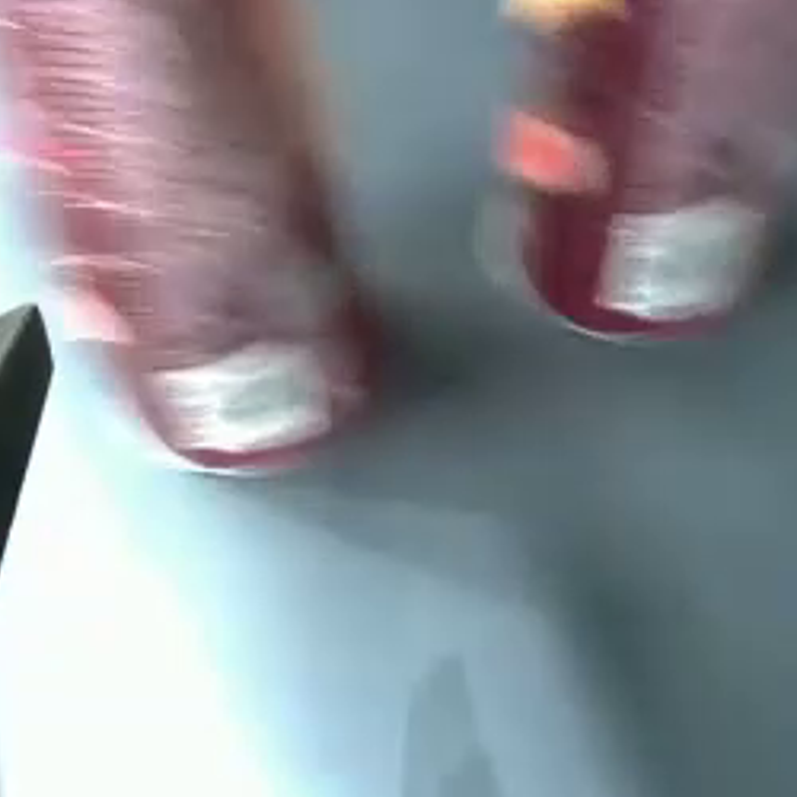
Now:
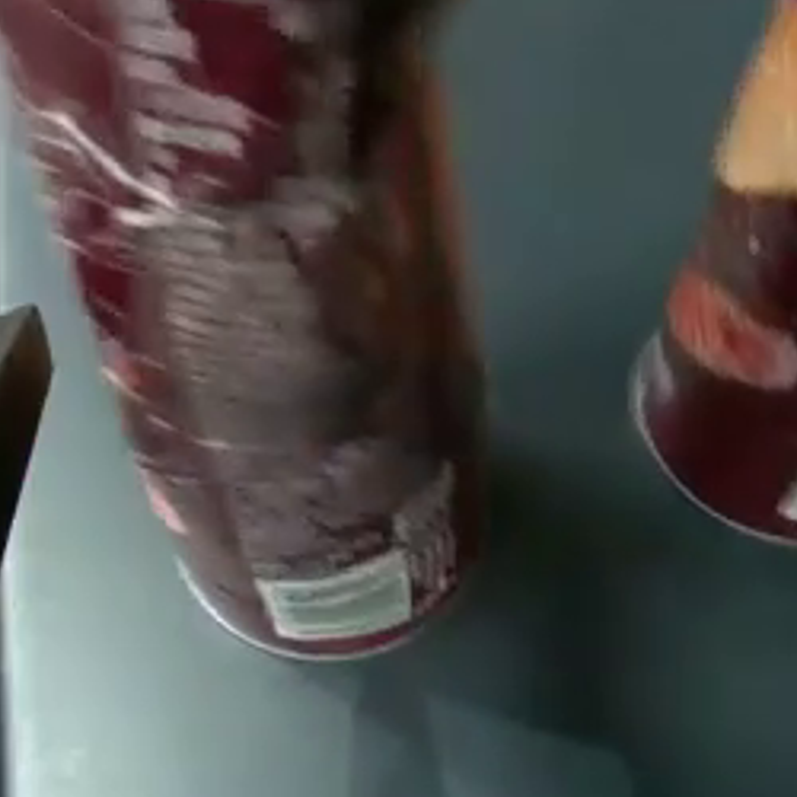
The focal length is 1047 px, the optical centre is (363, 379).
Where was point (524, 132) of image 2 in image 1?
[394, 45]
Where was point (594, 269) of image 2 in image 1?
[462, 150]
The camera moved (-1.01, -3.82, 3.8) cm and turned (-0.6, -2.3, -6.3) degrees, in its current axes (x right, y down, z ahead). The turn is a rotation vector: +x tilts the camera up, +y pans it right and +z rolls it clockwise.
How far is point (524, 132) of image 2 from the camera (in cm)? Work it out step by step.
In image 1: (394, 45)
Lens distortion: small
Without the rotation = (394, 45) rotated by (0.6, 2.3, 6.3) degrees = (474, 40)
Parallax in y = 40 − 132 = -92 px
Pixels from centre = 40 − 379 = -339 px
Depth = (focal length × move down − pixels from centre × move ahead) ÷ parallax = (1047 × (-3.82) − (-339) × 3.8) ÷ (-92) = (-3999.54 − (-1288.2)) ÷ (-92) = -2711.34 ÷ (-92) = 29.5 cm
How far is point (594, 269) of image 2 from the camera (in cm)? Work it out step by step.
In image 1: (462, 150)
Lens distortion: small
Without the rotation = (462, 150) rotated by (0.6, 2.3, 6.3) degrees = (530, 152)
Parallax in y = 152 − 269 = -117 px
Pixels from centre = 152 − 379 = -227 px
Depth = (focal length × move down − pixels from centre × move ahead) ÷ parallax = (1047 × (-3.82) − (-227) × 3.8) ÷ (-117) = (-3999.54 − (-862.6)) ÷ (-117) = -3136.94 ÷ (-117) = 26.8 cm
